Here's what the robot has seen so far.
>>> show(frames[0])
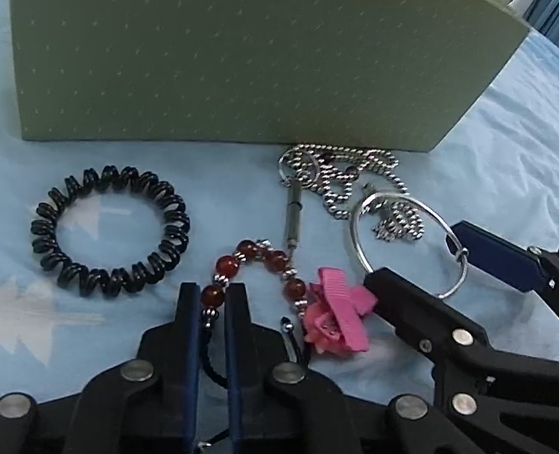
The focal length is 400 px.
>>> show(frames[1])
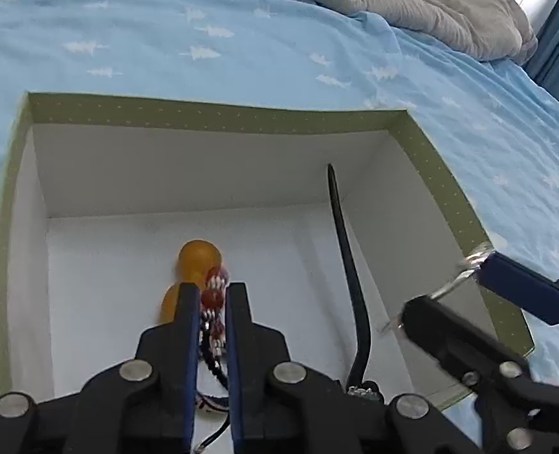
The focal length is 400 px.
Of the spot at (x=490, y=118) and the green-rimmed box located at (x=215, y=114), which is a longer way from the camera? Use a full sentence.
From the camera's viewpoint, the farther of the spot at (x=490, y=118) and the green-rimmed box located at (x=215, y=114) is the spot at (x=490, y=118).
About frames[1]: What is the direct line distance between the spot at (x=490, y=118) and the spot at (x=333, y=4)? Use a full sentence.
As the crow flies, the spot at (x=490, y=118) to the spot at (x=333, y=4) is 32.2 cm.
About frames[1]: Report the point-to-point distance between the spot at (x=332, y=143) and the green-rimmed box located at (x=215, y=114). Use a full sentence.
The real-world distance between the spot at (x=332, y=143) and the green-rimmed box located at (x=215, y=114) is approximately 8.6 cm.
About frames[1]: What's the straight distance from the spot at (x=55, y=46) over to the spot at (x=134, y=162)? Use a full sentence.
A straight line from the spot at (x=55, y=46) to the spot at (x=134, y=162) would be 23.9 cm long.
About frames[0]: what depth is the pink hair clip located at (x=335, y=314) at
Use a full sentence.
As far as I can tell, the pink hair clip located at (x=335, y=314) is 13.1 cm from the camera.
